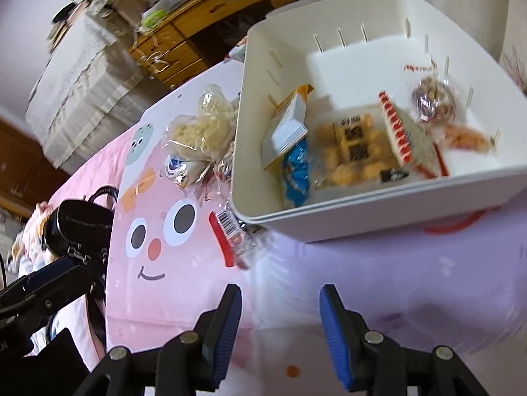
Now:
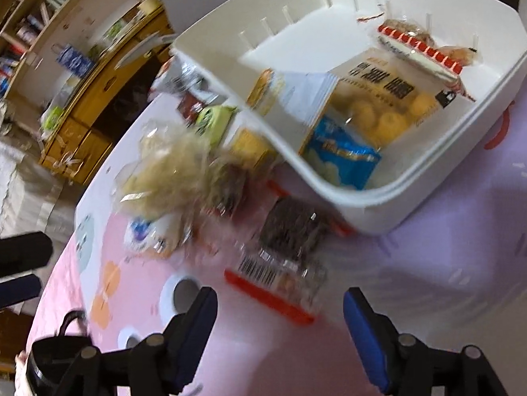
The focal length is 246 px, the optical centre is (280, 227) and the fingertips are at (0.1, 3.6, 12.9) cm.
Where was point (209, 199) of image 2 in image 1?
[219, 165]
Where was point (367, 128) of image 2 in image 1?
[328, 169]
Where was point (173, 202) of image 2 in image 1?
[198, 157]
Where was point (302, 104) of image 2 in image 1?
[280, 137]
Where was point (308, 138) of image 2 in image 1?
[278, 160]
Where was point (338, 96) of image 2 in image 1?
[326, 135]
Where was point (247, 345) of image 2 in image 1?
[197, 263]
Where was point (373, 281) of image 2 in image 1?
[279, 267]
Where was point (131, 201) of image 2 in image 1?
[173, 144]
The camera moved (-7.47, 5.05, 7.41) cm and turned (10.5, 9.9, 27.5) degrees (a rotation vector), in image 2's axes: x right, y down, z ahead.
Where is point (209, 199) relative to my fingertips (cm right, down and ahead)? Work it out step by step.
Match in image 1: (219, 165)
Lens distortion: small
With the camera's turn undone = (219, 165) rotated by (-10.5, -9.9, -27.5) degrees = (162, 254)
Parallax in y = 254 − 199 = 55 px
Pixels from centre = 254 − 227 = 27 px
Depth = (focal length × move down − pixels from centre × move ahead) ÷ parallax = (246 × 5.05 − 27 × 7.41) ÷ 55 = (1242.3 − 200.07) ÷ 55 = 1042.23 ÷ 55 = 18.9 cm
Right of the camera ≈ -5.7 cm
Down from the camera ≈ -2.3 cm
Offset = (right, down, depth) − fingertips = (-5.7, -2.3, 18.9) − (0.1, 3.6, 12.9) = (-5.8, -5.9, 6.0) cm
Between the fingers? no
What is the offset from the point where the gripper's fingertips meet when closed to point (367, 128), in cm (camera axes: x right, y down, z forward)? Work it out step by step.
Match in image 1: (328, 169)
Lens distortion: too large to triangulate
Depth ≈ 14.6 cm
Right of the camera ≈ 5.7 cm
Down from the camera ≈ -6.6 cm
Offset = (right, down, depth) − fingertips = (5.7, -6.6, 14.6) − (0.1, 3.6, 12.9) = (5.6, -10.2, 1.7) cm
Between the fingers? no
